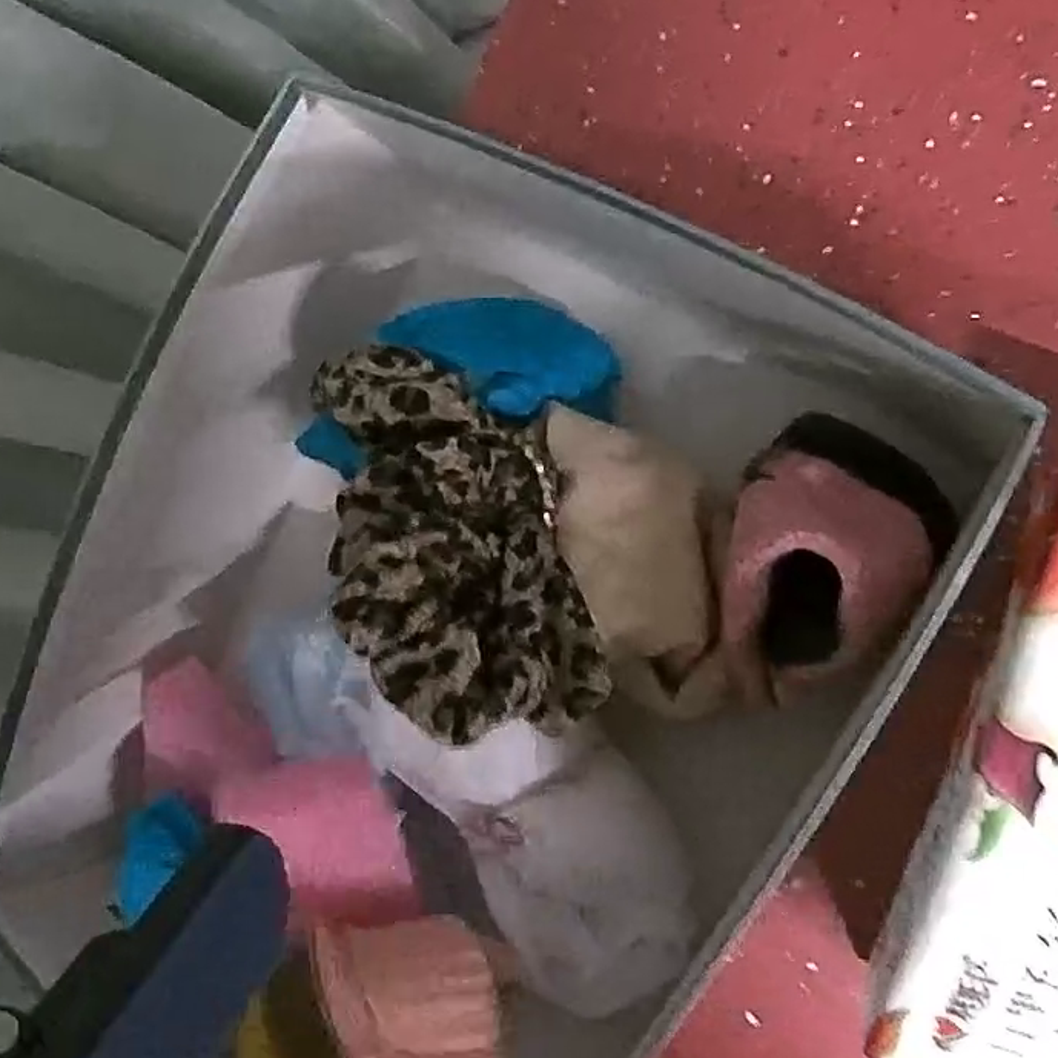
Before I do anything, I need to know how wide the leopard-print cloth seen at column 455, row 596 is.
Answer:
59 millimetres
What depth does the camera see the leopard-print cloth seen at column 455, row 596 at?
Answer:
230 millimetres
